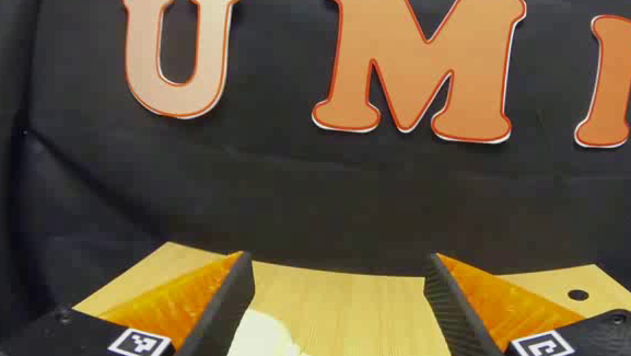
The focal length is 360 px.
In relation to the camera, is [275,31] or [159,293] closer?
[159,293]

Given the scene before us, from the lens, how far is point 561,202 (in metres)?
0.631

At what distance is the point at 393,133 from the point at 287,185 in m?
0.255

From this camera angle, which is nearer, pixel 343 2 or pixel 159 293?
pixel 159 293

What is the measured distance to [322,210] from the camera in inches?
29.67

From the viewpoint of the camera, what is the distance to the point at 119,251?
2.856 feet

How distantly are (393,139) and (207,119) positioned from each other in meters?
0.377

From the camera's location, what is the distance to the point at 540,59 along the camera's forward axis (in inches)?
19.75

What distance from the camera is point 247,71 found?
62.6 centimetres

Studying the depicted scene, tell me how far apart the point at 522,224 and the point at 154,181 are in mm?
845

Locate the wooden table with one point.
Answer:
[365,342]

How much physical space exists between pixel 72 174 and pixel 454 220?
0.982 meters

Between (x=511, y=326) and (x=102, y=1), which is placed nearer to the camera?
(x=511, y=326)

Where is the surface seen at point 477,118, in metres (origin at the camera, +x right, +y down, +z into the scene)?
(0.293, -0.112, 0.576)

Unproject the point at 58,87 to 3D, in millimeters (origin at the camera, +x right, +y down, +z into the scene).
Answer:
(-701, -226, 728)

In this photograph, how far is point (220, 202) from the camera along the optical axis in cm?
78.6

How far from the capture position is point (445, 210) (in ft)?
2.252

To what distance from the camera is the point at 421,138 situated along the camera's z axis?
0.630m
